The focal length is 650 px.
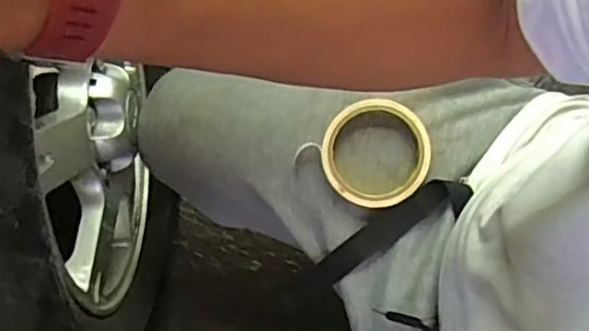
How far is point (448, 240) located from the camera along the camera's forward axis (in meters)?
0.528

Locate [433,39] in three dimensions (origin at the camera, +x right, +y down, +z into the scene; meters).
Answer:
(0.060, -0.055, 0.279)

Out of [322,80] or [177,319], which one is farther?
[177,319]

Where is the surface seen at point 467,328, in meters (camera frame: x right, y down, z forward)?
(0.124, 0.116, 0.457)

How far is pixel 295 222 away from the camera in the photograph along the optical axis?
604 millimetres

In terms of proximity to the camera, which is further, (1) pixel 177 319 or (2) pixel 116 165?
(1) pixel 177 319

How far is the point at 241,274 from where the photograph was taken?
0.893m

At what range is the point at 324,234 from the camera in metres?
0.591

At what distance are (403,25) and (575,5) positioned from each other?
69 mm

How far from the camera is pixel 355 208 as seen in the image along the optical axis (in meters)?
0.576

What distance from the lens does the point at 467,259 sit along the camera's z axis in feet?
1.539

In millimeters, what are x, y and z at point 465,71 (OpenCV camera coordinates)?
(84, -46, 316)

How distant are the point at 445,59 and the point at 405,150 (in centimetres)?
28.1

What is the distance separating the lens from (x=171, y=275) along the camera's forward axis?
88.2cm

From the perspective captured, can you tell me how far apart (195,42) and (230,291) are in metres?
0.684

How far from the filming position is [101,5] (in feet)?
0.666

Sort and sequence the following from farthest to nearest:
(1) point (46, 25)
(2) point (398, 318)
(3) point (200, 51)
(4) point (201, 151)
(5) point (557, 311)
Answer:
(4) point (201, 151), (2) point (398, 318), (5) point (557, 311), (3) point (200, 51), (1) point (46, 25)

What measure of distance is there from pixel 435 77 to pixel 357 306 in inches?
12.22

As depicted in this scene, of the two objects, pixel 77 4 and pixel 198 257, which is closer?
pixel 77 4

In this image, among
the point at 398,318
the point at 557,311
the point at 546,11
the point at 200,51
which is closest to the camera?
the point at 200,51

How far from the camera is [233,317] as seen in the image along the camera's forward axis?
87.2cm

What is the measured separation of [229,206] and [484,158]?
252 mm

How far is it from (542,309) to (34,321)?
318 millimetres
